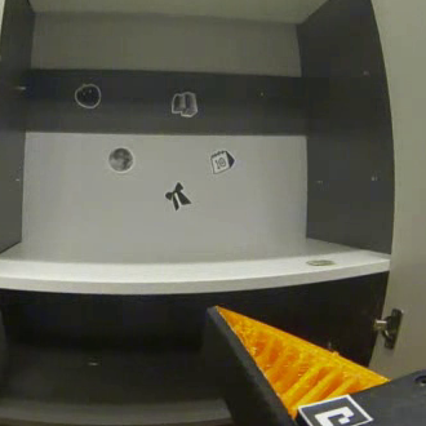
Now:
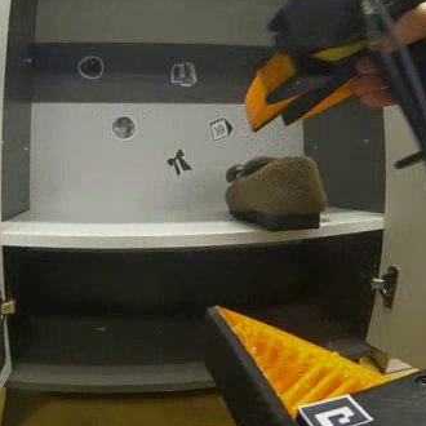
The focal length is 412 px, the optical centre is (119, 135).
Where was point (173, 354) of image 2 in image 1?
[164, 394]
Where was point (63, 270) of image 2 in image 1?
[52, 309]
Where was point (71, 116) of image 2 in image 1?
[66, 147]
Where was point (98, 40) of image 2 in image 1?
[96, 66]
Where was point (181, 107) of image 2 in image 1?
[181, 139]
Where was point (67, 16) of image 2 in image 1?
[65, 41]
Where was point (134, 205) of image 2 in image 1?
[130, 238]
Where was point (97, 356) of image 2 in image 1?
[85, 398]
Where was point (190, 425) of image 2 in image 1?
out of view
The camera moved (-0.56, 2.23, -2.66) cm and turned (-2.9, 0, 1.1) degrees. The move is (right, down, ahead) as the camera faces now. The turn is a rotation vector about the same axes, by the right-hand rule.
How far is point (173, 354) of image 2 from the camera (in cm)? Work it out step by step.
Match in image 1: (164, 394)
Lens distortion: too large to triangulate
Depth ≈ 41.1 cm
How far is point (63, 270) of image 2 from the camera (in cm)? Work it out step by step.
Match in image 1: (52, 309)
Lens distortion: too large to triangulate
Depth ≈ 59.3 cm
